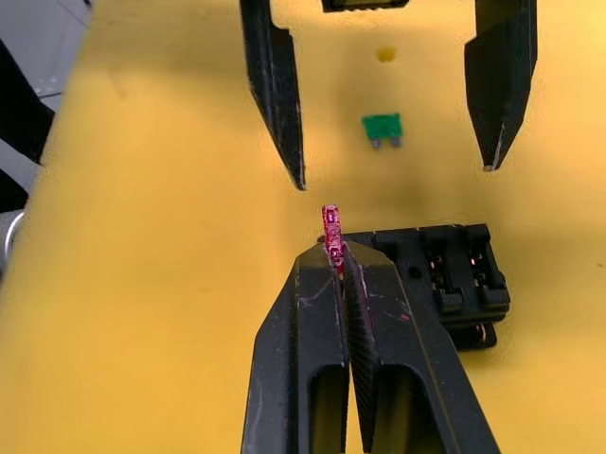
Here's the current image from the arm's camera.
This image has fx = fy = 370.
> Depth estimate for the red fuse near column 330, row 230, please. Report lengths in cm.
11.0 centimeters
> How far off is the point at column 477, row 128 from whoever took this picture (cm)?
14.1 centimeters
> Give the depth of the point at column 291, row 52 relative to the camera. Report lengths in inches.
5.1 inches
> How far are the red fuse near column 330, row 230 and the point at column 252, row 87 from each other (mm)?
60 millimeters
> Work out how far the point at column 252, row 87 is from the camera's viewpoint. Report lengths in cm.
13.0 centimeters
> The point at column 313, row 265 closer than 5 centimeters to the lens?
no
